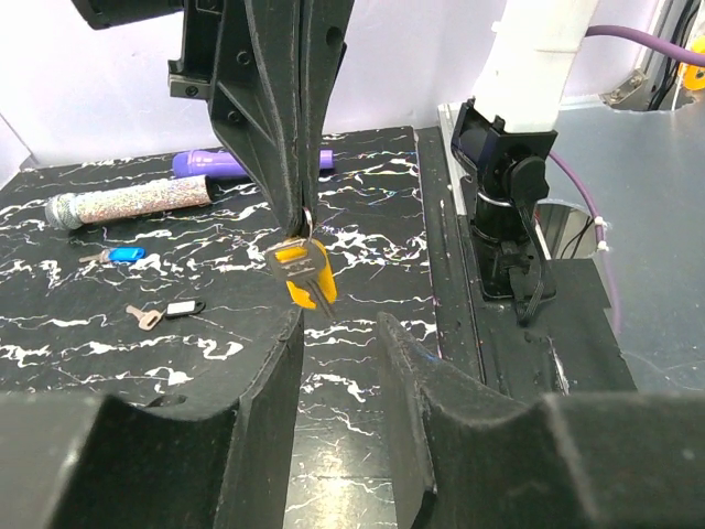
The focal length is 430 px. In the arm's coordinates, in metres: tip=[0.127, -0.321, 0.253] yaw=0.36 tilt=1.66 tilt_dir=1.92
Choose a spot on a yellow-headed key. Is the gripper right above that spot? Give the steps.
Yellow-headed key: pixel (300, 271)
Spot straight below the gripper: (391, 518)
Error right in the image: about -0.018 m
Error up in the image: about 0.035 m
Image right, in the arm's axes = (cos(yaw), sin(yaw)) = (cos(0.36), sin(0.36)) = (0.936, 0.352)
Image up, in the arm's axes = (-sin(yaw), cos(yaw)) = (-0.352, 0.936)
Move = error right * image right + error up * image up = -0.018 * (0.936, 0.352) + 0.035 * (-0.352, 0.936) = (-0.029, 0.026) m
New position = tip + move = (0.127, -0.321) + (-0.029, 0.026) = (0.098, -0.295) m
Length of the move = sqrt((-0.029)^2 + 0.026^2) = 0.039 m
Lined up (within 0.02 m)? 0.039 >= 0.02, so no
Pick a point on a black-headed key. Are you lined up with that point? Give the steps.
Black-headed key: pixel (170, 312)
Spot straight below the gripper: (391, 518)
Error right in the image: about -0.227 m
Error up in the image: about 0.208 m
Image right, in the arm's axes = (cos(yaw), sin(yaw)) = (cos(0.36), sin(0.36)) = (0.936, 0.352)
Image up, in the arm's axes = (-sin(yaw), cos(yaw)) = (-0.352, 0.936)
Move = error right * image right + error up * image up = -0.227 * (0.936, 0.352) + 0.208 * (-0.352, 0.936) = (-0.286, 0.115) m
New position = tip + move = (0.127, -0.321) + (-0.286, 0.115) = (-0.159, -0.206) m
Length of the move = sqrt((-0.286)^2 + 0.115^2) = 0.308 m
Lined up (within 0.02 m)? 0.308 >= 0.02, so no
